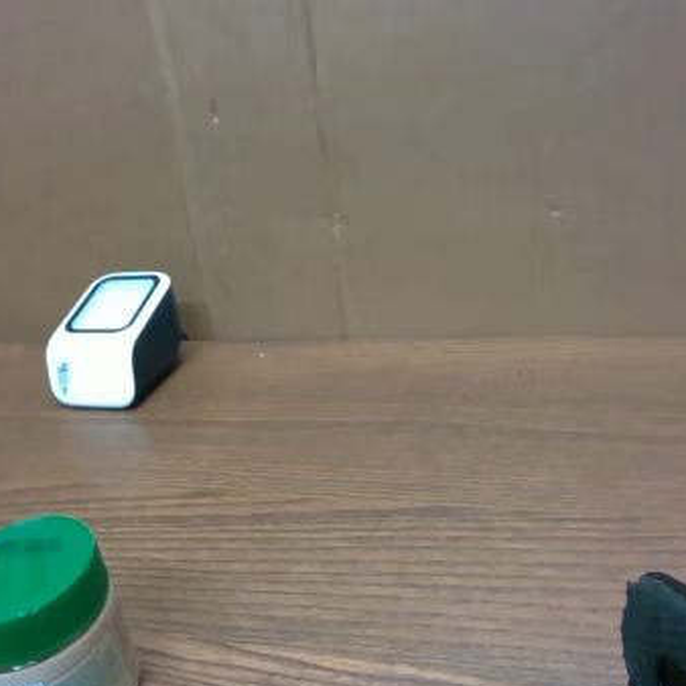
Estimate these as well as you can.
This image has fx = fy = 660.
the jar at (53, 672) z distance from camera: 26.0 centimeters
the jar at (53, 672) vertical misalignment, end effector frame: down 14.9 centimeters
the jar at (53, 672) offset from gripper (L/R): left 10.3 centimeters
